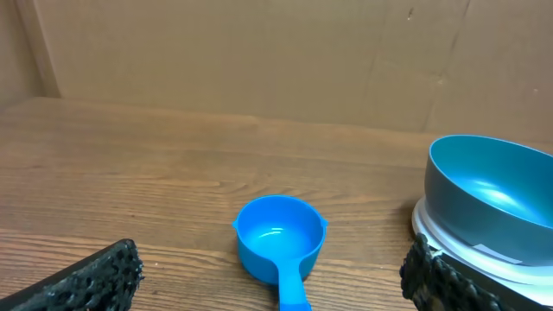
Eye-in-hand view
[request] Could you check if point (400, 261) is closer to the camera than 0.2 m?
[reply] No
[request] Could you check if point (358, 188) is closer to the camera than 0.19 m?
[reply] No
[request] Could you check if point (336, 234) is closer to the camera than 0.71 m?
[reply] Yes
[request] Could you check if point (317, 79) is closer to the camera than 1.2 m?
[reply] Yes
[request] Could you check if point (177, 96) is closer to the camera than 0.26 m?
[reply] No
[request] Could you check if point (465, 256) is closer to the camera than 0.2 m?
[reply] No
